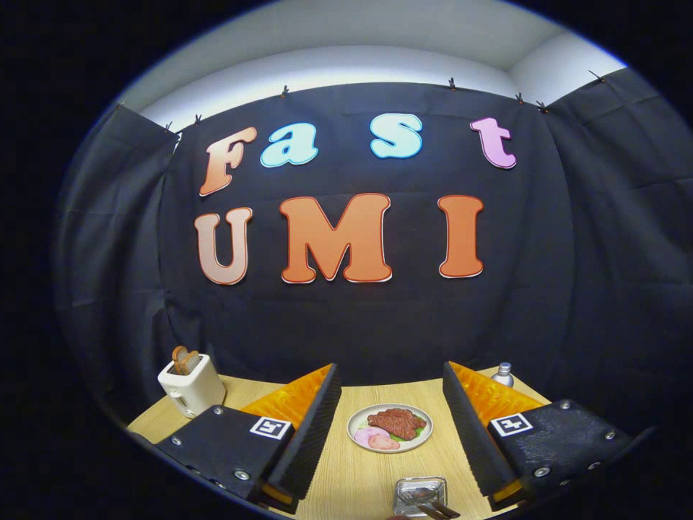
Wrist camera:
which is deeper the spot at (258,364) or the round white plate @ (421,440)
the spot at (258,364)

How far off is the spot at (522,248) from whoever took this picture?
70.8 centimeters

Please report the distance between the lens and the spot at (291,106).
85.7 centimeters

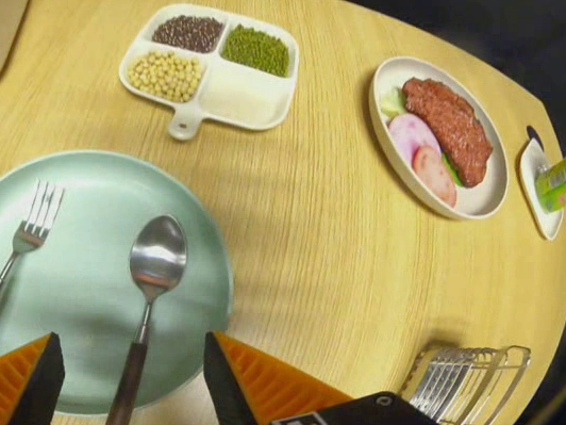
which is deeper the fork @ (3,281) or the plate @ (83,175)
the plate

How far off is the tabletop @ (317,249) from whoever took this picture?
29.5 centimeters

Please report the distance between the lens and the spot at (73,6).
30.4 centimeters

